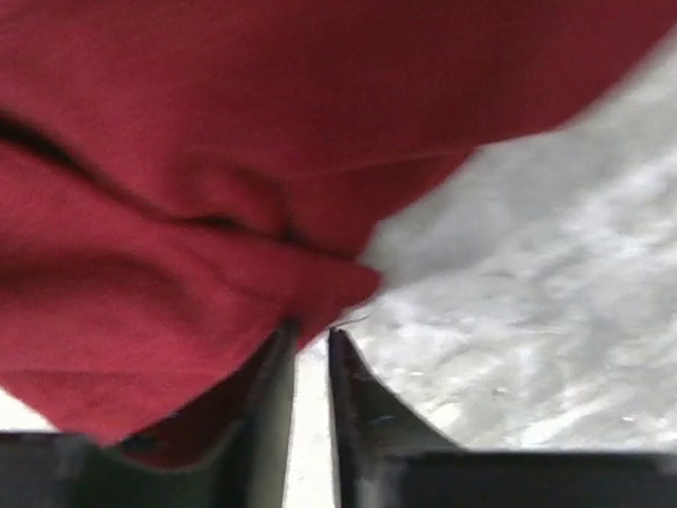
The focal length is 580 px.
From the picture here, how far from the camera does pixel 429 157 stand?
4.73 inches

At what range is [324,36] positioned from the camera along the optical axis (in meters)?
0.104

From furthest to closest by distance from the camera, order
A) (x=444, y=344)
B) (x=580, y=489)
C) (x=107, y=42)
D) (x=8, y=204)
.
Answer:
(x=444, y=344)
(x=8, y=204)
(x=107, y=42)
(x=580, y=489)

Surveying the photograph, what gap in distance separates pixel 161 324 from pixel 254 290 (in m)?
0.023

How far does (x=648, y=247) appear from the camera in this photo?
0.140 metres

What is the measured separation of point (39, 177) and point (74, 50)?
0.099 feet

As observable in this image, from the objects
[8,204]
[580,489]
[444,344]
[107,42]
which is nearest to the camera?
[580,489]

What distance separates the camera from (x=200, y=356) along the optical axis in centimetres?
14.6

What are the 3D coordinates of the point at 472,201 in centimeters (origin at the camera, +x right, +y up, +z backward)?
(3.1, 1.2, -13.5)

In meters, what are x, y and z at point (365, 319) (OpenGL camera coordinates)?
(0.008, -0.018, -0.162)

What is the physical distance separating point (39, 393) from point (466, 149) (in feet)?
0.440

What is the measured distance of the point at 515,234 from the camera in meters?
0.140

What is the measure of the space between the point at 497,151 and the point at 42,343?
0.368 feet

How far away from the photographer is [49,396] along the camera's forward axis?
164 millimetres

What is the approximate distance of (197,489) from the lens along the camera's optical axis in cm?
4.7

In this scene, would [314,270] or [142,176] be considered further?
[314,270]

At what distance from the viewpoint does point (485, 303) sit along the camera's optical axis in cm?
15.5

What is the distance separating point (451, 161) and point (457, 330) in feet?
0.188

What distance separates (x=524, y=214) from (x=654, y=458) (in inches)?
4.26

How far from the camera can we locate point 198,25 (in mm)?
102

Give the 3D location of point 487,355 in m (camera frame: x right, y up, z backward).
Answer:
(0.043, -0.030, -0.168)

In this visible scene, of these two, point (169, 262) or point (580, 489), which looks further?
point (169, 262)

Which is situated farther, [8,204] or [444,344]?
[444,344]
